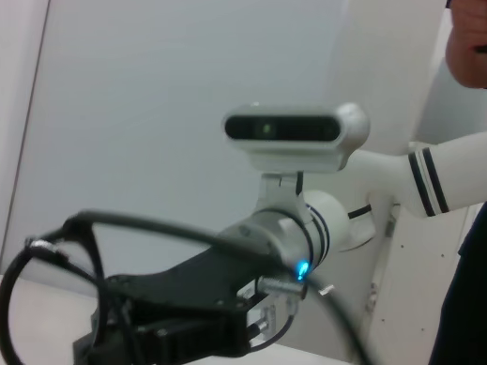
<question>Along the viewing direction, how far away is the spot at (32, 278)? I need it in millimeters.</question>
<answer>791 millimeters</answer>
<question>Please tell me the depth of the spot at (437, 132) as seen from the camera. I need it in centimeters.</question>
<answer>210.3 centimeters</answer>
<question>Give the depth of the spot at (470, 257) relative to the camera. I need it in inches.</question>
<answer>40.6 inches</answer>
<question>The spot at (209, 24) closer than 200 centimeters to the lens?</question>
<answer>yes</answer>
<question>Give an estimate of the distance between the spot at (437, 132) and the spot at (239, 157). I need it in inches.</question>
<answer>59.9 inches</answer>
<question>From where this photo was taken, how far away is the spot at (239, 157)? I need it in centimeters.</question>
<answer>76.1 centimeters</answer>
